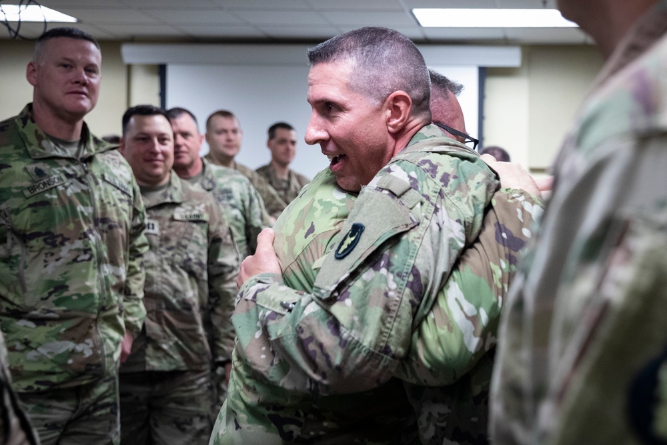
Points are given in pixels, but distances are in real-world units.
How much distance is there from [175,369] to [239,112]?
5.69 m

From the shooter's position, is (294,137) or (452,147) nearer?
(452,147)

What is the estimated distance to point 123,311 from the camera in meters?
2.87

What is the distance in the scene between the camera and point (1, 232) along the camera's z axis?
244cm

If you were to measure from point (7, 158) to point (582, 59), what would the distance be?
285 inches

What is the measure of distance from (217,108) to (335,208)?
7357 mm

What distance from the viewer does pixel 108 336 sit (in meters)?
2.63

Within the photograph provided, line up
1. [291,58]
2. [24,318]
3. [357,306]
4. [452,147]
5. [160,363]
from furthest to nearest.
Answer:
[291,58], [160,363], [24,318], [452,147], [357,306]

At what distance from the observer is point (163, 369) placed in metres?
3.22

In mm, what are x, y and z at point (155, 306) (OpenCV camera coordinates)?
(-818, 385, 3293)

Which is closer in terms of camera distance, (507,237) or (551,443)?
(551,443)

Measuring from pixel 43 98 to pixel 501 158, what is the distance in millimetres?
2769

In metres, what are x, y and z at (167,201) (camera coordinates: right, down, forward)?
(-0.78, -0.10, 3.39)

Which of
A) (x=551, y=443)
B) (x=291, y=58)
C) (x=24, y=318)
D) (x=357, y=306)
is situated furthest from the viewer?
(x=291, y=58)

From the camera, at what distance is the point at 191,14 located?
23.4 ft

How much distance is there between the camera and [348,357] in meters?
1.21

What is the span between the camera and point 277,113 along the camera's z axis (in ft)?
28.3

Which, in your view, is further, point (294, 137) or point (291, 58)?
point (291, 58)

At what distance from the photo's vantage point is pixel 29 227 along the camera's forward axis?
2473 mm

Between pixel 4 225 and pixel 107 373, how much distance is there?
0.64 metres

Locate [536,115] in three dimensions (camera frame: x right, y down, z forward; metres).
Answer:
(2.36, -1.24, 8.34)

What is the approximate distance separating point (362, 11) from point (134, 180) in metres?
4.31

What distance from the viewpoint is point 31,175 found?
8.19 ft
